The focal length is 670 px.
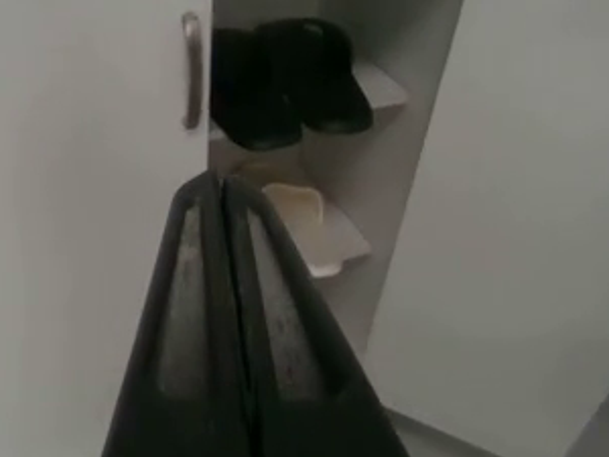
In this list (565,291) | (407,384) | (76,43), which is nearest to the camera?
(76,43)

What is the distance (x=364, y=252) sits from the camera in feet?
2.429

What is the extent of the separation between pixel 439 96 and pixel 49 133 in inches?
12.63

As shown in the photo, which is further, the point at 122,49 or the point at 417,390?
the point at 417,390

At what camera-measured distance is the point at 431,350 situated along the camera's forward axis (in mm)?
740

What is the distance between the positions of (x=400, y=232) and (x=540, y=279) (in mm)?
126

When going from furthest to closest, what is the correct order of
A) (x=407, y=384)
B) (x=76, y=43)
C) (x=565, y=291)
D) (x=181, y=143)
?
(x=407, y=384)
(x=565, y=291)
(x=181, y=143)
(x=76, y=43)

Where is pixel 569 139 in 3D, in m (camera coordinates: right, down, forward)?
(0.199, -0.069, 0.569)

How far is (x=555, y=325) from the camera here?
676 millimetres

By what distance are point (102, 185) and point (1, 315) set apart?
0.442 feet

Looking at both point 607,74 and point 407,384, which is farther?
point 407,384

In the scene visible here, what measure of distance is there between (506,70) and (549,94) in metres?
0.036

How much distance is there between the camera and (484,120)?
1.902 ft

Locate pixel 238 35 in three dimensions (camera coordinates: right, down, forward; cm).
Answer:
(-6.5, -18.3, 63.4)

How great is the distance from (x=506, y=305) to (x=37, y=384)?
0.439m

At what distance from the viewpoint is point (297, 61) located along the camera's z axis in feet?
2.034

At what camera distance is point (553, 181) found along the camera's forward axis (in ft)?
1.948

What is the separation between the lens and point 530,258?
642 mm

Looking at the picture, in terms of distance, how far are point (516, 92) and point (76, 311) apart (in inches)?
15.19

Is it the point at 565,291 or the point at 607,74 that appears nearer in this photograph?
the point at 607,74

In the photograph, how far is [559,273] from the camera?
0.642 m

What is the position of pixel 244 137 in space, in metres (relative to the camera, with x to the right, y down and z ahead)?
(-0.050, -0.073, 0.540)

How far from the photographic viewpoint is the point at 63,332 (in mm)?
525
